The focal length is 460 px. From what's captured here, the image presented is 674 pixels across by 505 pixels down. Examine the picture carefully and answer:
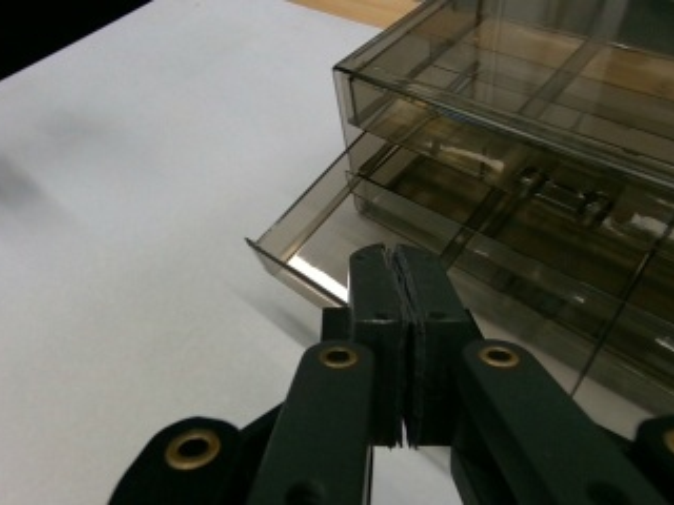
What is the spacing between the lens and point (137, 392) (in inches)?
9.62

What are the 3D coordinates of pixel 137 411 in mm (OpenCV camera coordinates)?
(-102, 82, 238)

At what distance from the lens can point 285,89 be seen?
1.310ft

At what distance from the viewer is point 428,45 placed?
23.6cm

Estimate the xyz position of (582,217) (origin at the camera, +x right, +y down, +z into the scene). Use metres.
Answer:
(0.088, -0.013, 0.162)

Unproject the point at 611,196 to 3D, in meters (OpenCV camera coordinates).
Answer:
(0.097, -0.020, 0.159)

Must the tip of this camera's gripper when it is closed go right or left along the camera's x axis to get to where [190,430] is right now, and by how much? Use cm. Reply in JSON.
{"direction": "left", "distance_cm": 3.1}

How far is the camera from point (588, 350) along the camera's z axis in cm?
21.7

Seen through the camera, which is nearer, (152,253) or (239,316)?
(239,316)

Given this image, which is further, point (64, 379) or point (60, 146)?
point (60, 146)

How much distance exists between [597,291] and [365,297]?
15.4 cm

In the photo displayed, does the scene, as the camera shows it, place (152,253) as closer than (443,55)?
No

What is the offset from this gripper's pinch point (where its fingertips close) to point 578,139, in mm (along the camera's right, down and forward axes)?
(75, -47, 50)

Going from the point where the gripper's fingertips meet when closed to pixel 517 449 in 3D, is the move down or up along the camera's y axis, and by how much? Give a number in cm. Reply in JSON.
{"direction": "down", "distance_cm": 1.6}

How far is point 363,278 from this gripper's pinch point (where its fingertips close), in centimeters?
2.0

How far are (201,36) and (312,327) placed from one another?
386 mm

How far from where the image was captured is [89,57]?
50.3 cm

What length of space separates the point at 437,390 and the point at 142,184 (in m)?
0.33

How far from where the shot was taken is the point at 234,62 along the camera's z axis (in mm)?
445

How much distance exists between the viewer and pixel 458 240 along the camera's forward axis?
0.24 meters

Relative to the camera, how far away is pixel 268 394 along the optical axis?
9.11 inches

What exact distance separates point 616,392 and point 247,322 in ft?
0.61

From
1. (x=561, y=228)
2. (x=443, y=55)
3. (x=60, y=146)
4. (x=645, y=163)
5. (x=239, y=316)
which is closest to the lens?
(x=645, y=163)

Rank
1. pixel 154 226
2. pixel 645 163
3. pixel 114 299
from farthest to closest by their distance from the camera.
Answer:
pixel 154 226, pixel 114 299, pixel 645 163

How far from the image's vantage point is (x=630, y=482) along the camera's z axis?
0.05 metres

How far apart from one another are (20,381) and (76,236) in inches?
4.24

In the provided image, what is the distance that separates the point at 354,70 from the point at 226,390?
17.0 cm
